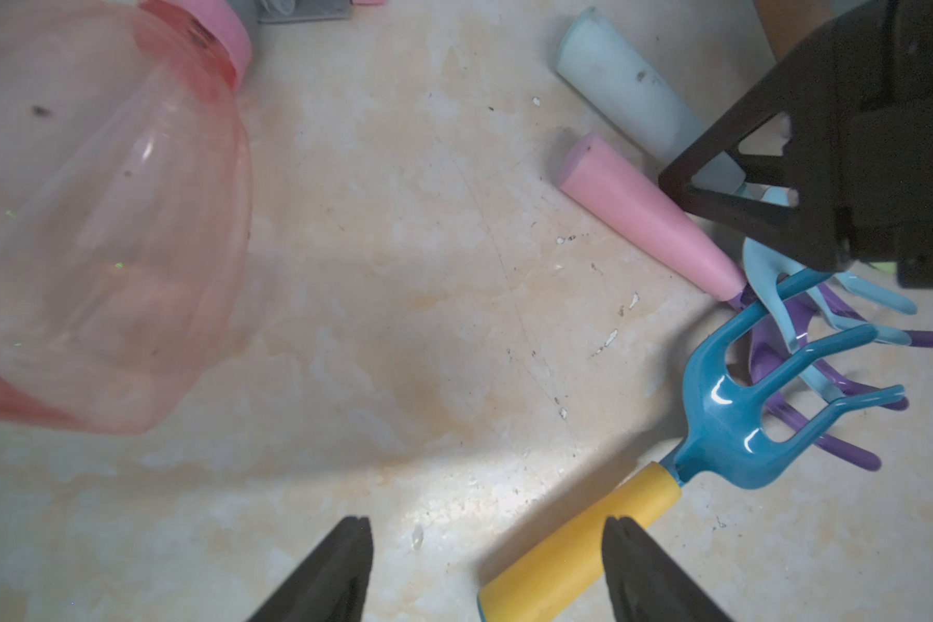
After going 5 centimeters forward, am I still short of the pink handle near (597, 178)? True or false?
True.
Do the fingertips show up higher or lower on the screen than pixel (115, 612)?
Higher.
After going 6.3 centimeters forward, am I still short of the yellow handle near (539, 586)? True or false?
False.
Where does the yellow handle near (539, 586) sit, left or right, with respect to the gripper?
Right.
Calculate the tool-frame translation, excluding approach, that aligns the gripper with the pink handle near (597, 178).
5.3 centimeters to the right; 7.5 centimeters up.
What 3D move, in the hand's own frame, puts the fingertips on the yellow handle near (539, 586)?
2.7 centimeters to the right; 7.4 centimeters down; 2.6 centimeters forward.
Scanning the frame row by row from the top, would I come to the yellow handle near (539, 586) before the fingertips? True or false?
False.
